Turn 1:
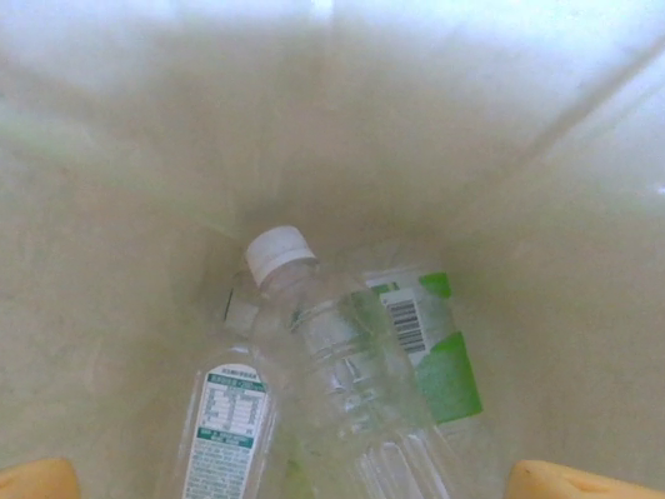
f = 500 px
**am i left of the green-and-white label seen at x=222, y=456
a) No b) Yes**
a

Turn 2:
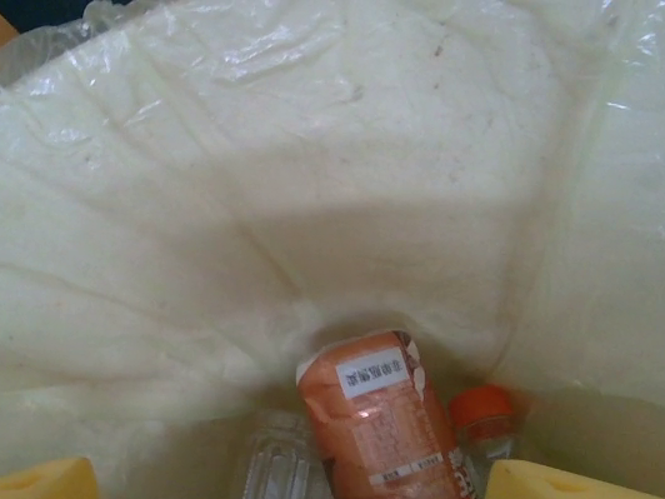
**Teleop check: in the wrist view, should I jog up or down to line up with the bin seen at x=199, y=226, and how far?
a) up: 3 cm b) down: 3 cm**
a

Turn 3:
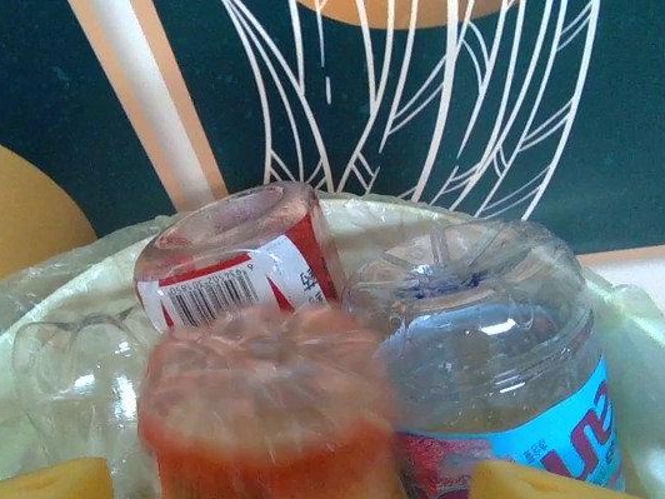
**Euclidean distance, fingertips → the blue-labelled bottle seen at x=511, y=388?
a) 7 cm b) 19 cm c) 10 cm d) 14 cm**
a

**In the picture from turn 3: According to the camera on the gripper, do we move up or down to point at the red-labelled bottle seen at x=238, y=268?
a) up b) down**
a

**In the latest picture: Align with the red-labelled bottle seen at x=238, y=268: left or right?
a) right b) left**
b

